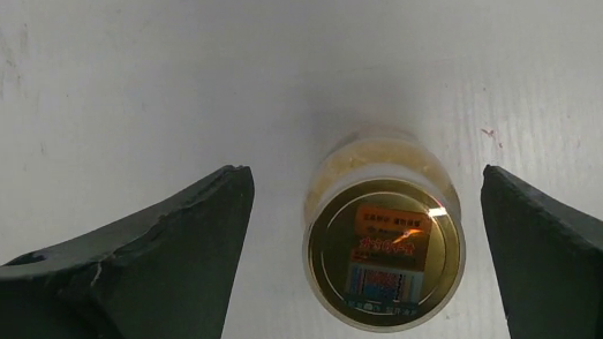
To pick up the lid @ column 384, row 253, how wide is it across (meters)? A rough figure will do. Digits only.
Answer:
0.04
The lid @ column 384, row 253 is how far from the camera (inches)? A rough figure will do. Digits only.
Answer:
4
